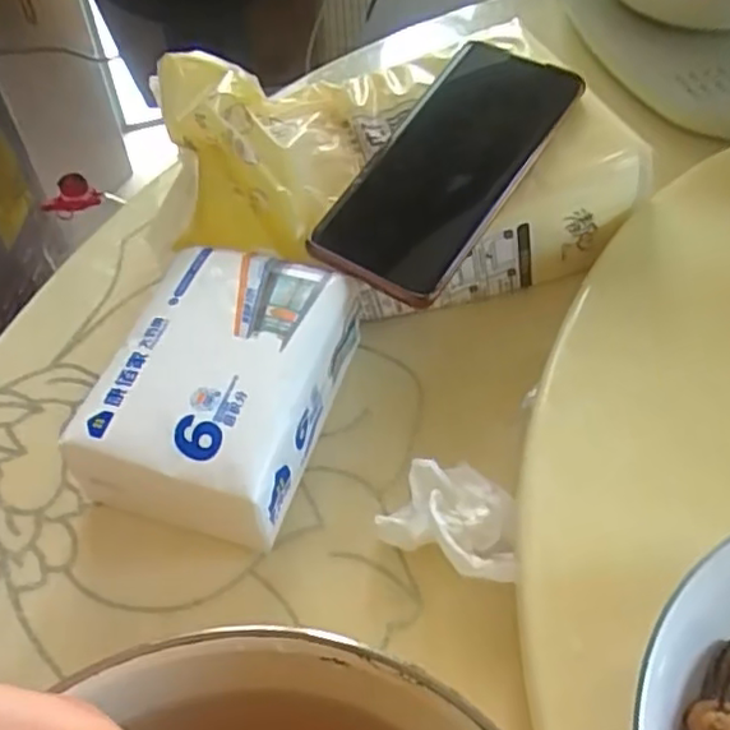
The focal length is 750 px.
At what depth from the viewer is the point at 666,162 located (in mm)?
504

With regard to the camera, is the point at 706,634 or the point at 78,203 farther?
the point at 78,203

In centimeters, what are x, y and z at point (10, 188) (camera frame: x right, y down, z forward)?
(-51.3, -25.6, 108.8)

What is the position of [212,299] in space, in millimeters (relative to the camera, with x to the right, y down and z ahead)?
(-72, -31, 354)

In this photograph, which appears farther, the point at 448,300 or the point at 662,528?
the point at 448,300

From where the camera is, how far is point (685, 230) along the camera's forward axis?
1.306 feet

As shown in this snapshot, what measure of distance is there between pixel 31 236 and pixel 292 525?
36.66 inches

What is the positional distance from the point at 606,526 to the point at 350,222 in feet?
0.630

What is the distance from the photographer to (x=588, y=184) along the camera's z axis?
1.273 ft

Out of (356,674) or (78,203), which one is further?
(78,203)

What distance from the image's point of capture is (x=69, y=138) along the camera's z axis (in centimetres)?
132.4

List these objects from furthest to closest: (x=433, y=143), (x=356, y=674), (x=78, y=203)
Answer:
1. (x=78, y=203)
2. (x=433, y=143)
3. (x=356, y=674)

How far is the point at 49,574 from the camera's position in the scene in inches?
13.06

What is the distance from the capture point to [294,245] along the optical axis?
0.377 m

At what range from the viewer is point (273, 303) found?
35.0cm

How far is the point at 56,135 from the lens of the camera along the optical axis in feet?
4.312

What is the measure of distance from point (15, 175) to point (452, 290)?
900 mm

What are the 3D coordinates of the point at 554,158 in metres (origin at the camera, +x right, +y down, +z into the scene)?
(0.096, -0.105, 0.381)

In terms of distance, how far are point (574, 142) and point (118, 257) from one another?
266 mm

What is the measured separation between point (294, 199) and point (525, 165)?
11.8 centimetres

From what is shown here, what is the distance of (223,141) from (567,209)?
181 mm

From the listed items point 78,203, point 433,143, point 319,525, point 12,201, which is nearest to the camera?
point 319,525

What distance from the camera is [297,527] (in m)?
0.349
